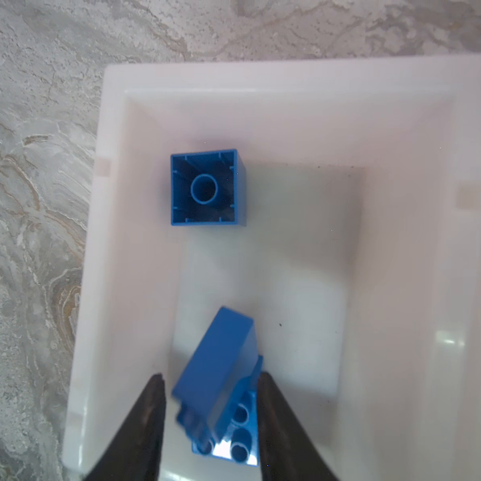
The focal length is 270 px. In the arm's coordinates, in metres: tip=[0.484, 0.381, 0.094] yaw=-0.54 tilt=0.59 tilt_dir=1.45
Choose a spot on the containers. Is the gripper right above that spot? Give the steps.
Containers: at (280, 83)
Where the gripper would land: (237, 331)
Error right in the image ≈ 0.026 m
Error up in the image ≈ 0.093 m
Image right, in the arm's axes = (cos(yaw), sin(yaw)) = (cos(-0.54), sin(-0.54)) = (0.858, -0.514)
Image up, in the arm's axes = (-sin(yaw), cos(yaw)) = (0.514, 0.858)
Move = error right · image right + error up · image up = 0.026 · (0.858, -0.514) + 0.093 · (0.514, 0.858) = (0.070, 0.066) m
New position = tip + move = (0.484, 0.381) + (0.070, 0.066) = (0.554, 0.447) m
Distance to move = √(0.070² + 0.066²) = 0.096 m
Lined up (within 0.02 m)? 0.096 ≥ 0.02, so no
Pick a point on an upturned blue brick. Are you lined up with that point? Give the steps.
Upturned blue brick: at (207, 187)
Where the gripper would land: (237, 331)
Error right in the image ≈ -0.008 m
Error up in the image ≈ 0.073 m
Image right, in the arm's axes = (cos(yaw), sin(yaw)) = (cos(-0.54), sin(-0.54)) = (0.858, -0.514)
Image up, in the arm's axes = (-sin(yaw), cos(yaw)) = (0.514, 0.858)
Move = error right · image right + error up · image up = -0.008 · (0.858, -0.514) + 0.073 · (0.514, 0.858) = (0.031, 0.067) m
New position = tip + move = (0.484, 0.381) + (0.031, 0.067) = (0.515, 0.448) m
Distance to move = √(0.031² + 0.067²) = 0.074 m
Lined up (within 0.02 m)? 0.074 ≥ 0.02, so no
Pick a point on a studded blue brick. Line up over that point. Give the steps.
Studded blue brick: at (238, 433)
Where the gripper would land: (237, 331)
Error right in the image ≈ 0.006 m
Error up in the image ≈ -0.031 m
Image right, in the arm's axes = (cos(yaw), sin(yaw)) = (cos(-0.54), sin(-0.54)) = (0.858, -0.514)
Image up, in the arm's axes = (-sin(yaw), cos(yaw)) = (0.514, 0.858)
Move = error right · image right + error up · image up = 0.006 · (0.858, -0.514) + (-0.031) · (0.514, 0.858) = (-0.011, -0.030) m
New position = tip + move = (0.484, 0.381) + (-0.011, -0.030) = (0.473, 0.351) m
Distance to move = √((-0.011)² + (-0.030)²) = 0.032 m
Lined up before the move (within 0.02 m)? 0.032 ≥ 0.02, so no
